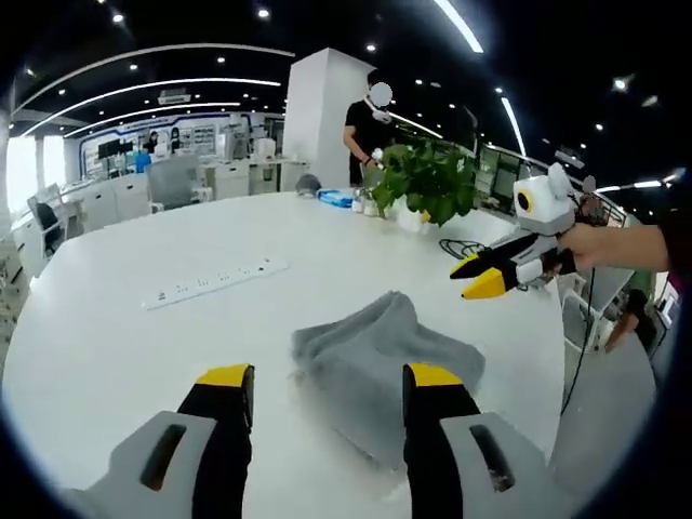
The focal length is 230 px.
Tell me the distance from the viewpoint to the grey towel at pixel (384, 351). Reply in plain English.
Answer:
Seen from the camera, the grey towel at pixel (384, 351) lies at a depth of 26.7 cm.
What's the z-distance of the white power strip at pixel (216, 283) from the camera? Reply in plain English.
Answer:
The depth at the white power strip at pixel (216, 283) is 37.2 cm.
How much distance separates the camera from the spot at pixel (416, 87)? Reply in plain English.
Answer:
The spot at pixel (416, 87) lies at roughly 329.1 cm from the camera.
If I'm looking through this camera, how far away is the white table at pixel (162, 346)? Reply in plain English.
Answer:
Along the camera's viewing axis, the white table at pixel (162, 346) is 22.8 cm out.
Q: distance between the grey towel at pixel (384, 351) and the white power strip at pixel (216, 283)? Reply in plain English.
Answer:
distance from the grey towel at pixel (384, 351) to the white power strip at pixel (216, 283) is roughly 30.4 cm
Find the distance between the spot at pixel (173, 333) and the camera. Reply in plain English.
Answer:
From the lens, the spot at pixel (173, 333) is about 25.4 cm away.
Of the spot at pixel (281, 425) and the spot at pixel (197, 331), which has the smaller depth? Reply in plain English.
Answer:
Of the spot at pixel (281, 425) and the spot at pixel (197, 331), the shallower in depth is the spot at pixel (281, 425).
